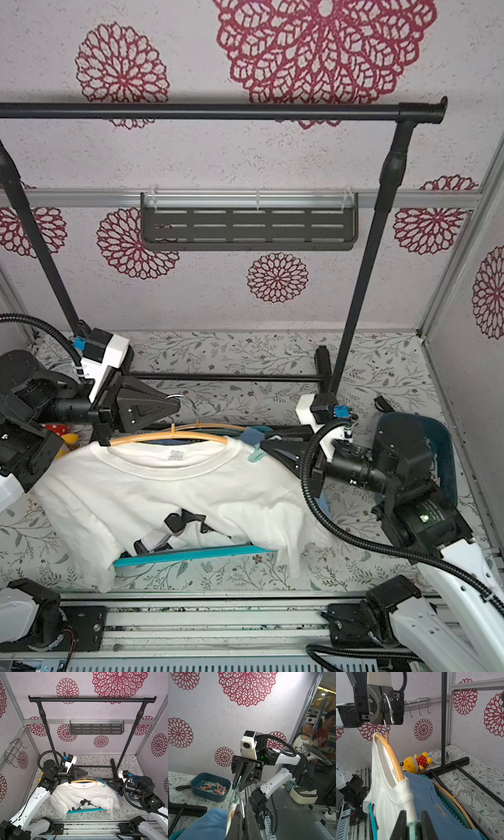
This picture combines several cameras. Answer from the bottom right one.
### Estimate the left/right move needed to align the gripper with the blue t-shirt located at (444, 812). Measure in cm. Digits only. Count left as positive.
-9.1

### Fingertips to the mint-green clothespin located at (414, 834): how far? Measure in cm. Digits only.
2.1

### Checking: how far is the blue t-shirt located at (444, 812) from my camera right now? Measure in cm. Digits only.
32.4

